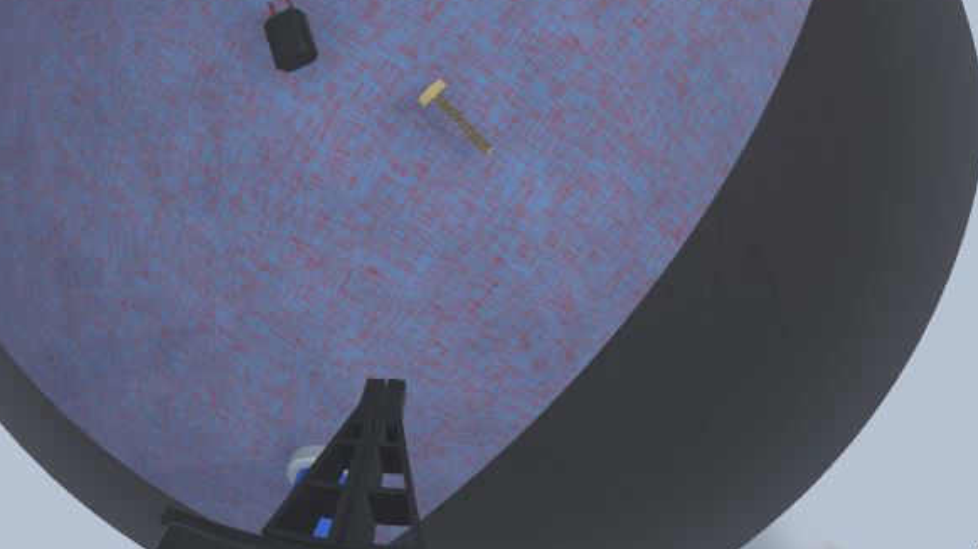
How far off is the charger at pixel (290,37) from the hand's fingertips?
around 20.2 centimetres
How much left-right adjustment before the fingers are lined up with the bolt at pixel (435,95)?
1.4 centimetres right
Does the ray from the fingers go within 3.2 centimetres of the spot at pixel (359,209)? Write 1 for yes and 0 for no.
0
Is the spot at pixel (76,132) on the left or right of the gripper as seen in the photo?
left
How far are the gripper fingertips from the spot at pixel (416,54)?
around 19.6 centimetres
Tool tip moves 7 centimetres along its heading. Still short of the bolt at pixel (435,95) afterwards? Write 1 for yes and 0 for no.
1
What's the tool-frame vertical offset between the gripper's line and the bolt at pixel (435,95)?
11.3 centimetres up
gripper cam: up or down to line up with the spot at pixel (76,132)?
up
